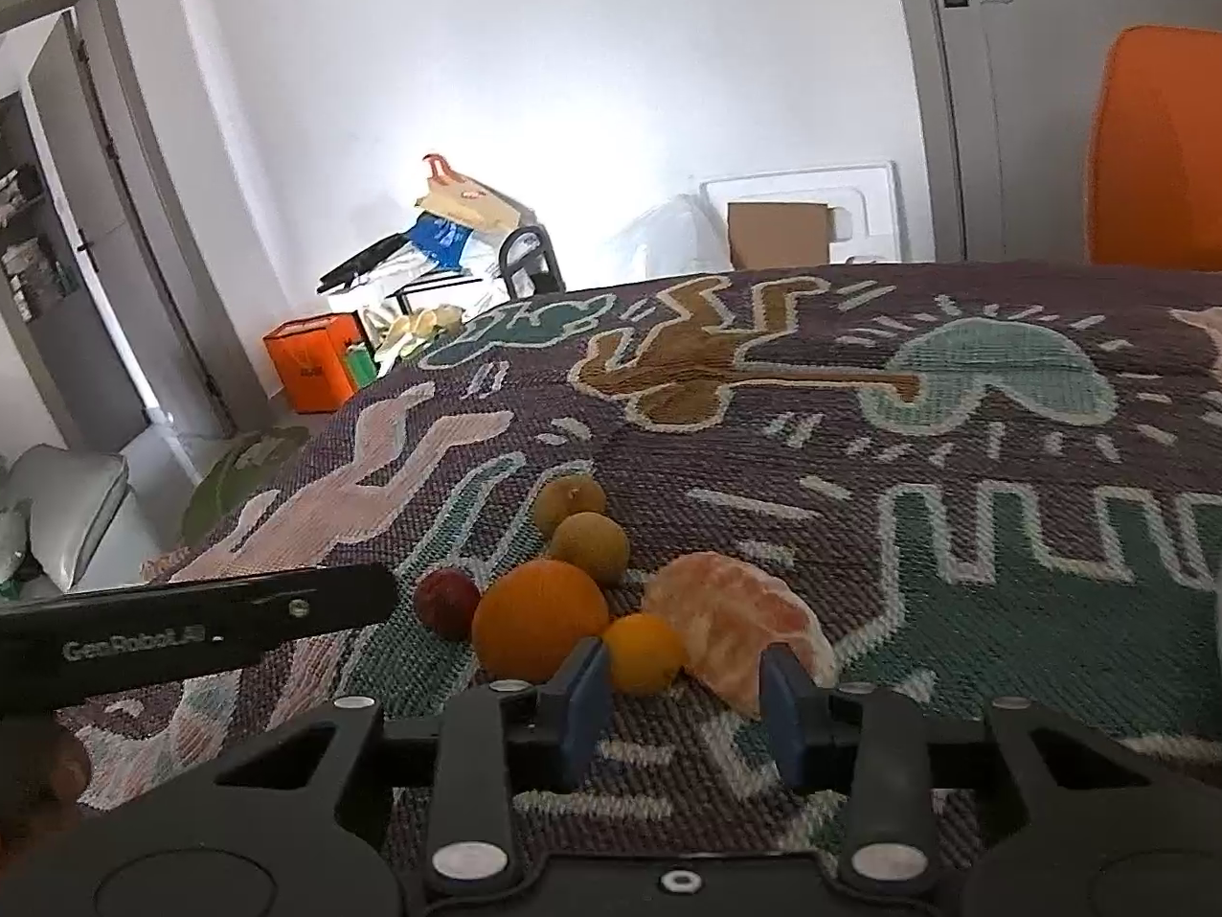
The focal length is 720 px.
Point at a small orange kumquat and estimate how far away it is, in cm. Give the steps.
Location: (644, 653)
Endpoints: (637, 613), (654, 694)
Size in pixels = sqrt((654 - 637)**2 + (694 - 613)**2) = 83 px
True size ~ 2.5 cm
Distance = focal length * true size / size in pixels = 720 * 2.5 / 83 = 21.7 cm
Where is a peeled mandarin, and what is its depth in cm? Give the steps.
Location: (739, 619)
Endpoints: (686, 668), (792, 592)
Size in pixels = sqrt((792 - 686)**2 + (668 - 592)**2) = 130 px
True size ~ 3.9 cm
Distance = focal length * true size / size in pixels = 720 * 3.9 / 130 = 21.6 cm
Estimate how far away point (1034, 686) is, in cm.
17.6
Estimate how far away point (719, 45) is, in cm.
142.2
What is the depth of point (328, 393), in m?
2.37
